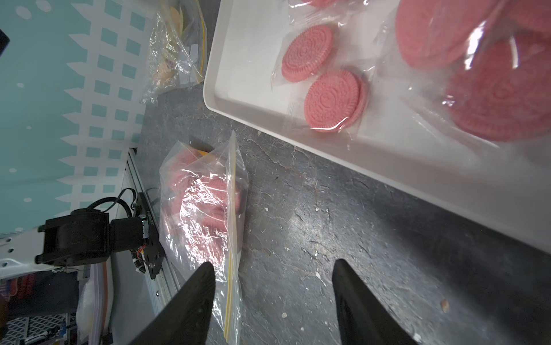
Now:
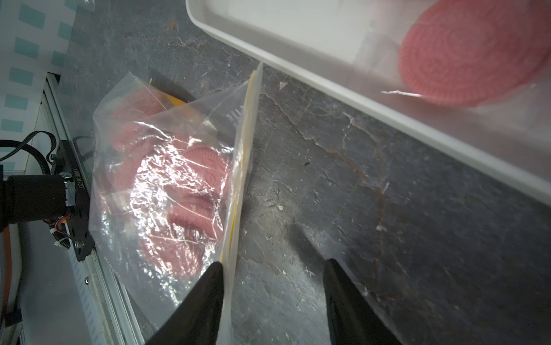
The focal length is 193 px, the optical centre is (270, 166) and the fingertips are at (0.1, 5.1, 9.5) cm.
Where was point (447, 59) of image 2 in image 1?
[321, 109]
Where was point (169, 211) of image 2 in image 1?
[200, 218]
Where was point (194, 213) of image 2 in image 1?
[213, 218]
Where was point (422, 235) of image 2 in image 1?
[337, 208]
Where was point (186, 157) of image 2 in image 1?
[207, 185]
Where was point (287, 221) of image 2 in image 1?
[271, 217]
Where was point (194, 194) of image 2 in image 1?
[213, 206]
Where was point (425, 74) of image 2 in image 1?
[313, 118]
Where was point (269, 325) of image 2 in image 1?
[269, 293]
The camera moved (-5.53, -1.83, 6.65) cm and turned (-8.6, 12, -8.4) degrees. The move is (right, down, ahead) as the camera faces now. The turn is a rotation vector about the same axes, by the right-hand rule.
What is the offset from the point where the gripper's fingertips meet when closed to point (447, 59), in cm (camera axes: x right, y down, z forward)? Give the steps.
Match in image 1: (321, 109)
Lens distortion: small
Without the rotation = (321, 109) rotated by (8.6, -12, 8.4) degrees = (291, 84)
Shift in x = 291 - 447 = -156 px
Pixels from centre = 291 - 270 = 21 px
Depth = (focal length · move right - pixels from centre · move ahead) / shift = (193 · (-5.53) - 21 · 6.65) / (-156) = (-1067.29 - 139.65) / (-156) = -1206.94 / (-156) = 7.7 cm
Right of the camera ≈ 7.0 cm
Down from the camera ≈ -4.0 cm
From the fingertips = (right, down, depth) - fingertips = (7.0, -4.0, 7.7) - (0.1, 5.1, 9.5) = (6.9, -9.1, -1.8) cm
Between the fingers? no
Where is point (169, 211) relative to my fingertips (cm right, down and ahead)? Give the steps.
Match in image 1: (200, 218)
Lens distortion: small
Without the rotation = (200, 218) rotated by (8.6, -12, 8.4) degrees = (147, 177)
Shift in y = 177 - 211 = -34 px
Pixels from centre = 177 - 166 = 11 px
Depth = (focal length · move down - pixels from centre · move ahead) / shift = (193 · (-1.83) - 11 · 6.65) / (-34) = (-353.19 - 73.15) / (-34) = -426.34 / (-34) = 12.5 cm
Right of the camera ≈ -6.6 cm
Down from the camera ≈ 2.7 cm
From the fingertips = (right, down, depth) - fingertips = (-6.6, 2.7, 12.5) - (0.1, 5.1, 9.5) = (-6.7, -2.4, 3.0) cm
Between the fingers? no
